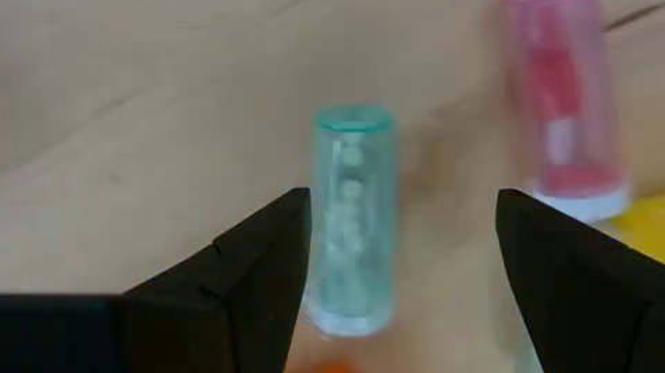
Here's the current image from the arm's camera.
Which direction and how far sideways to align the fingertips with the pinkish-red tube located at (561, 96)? Probably 5.5 centimetres to the right.
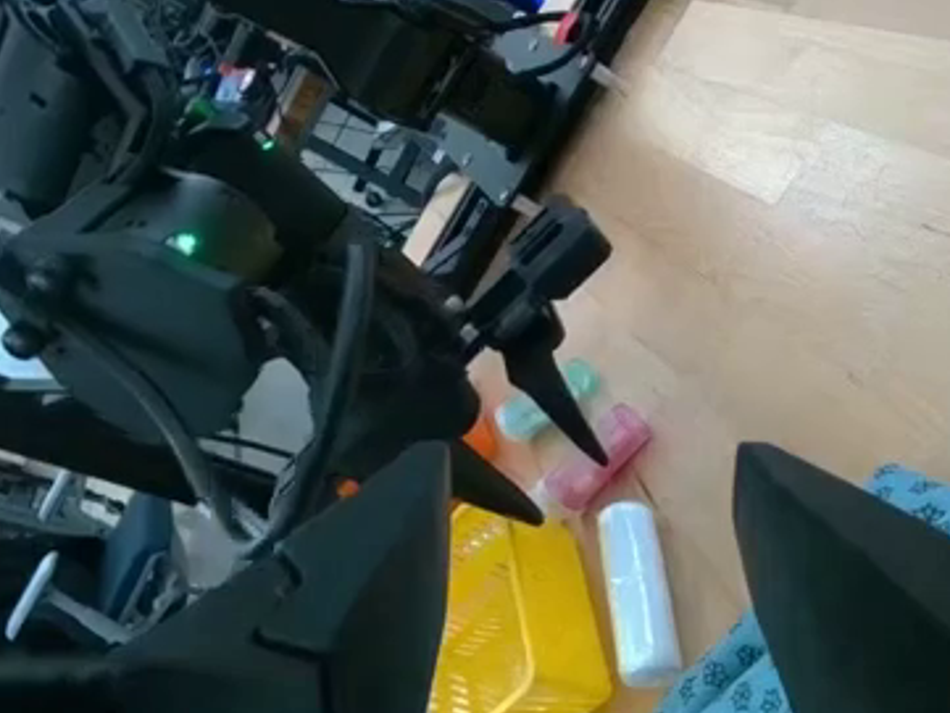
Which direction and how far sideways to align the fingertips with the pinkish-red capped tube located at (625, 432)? Probably 4.0 centimetres to the right.
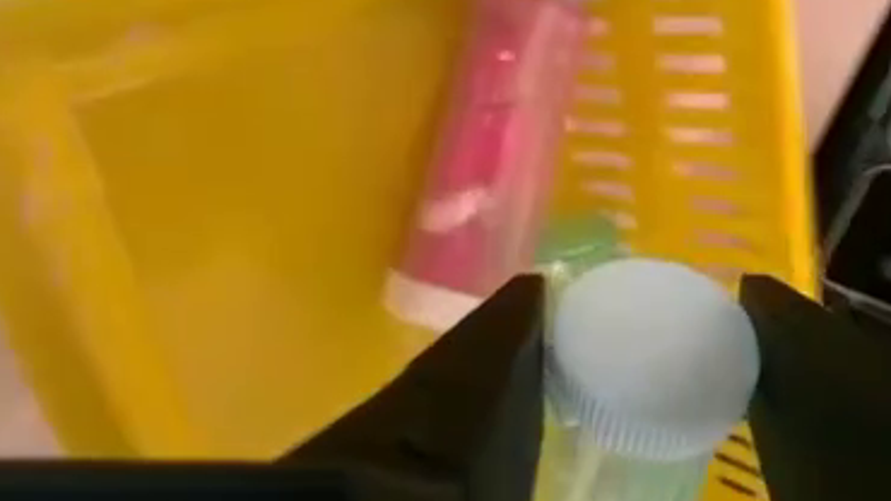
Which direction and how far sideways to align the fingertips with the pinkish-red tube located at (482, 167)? Probably 2.7 centimetres to the left.
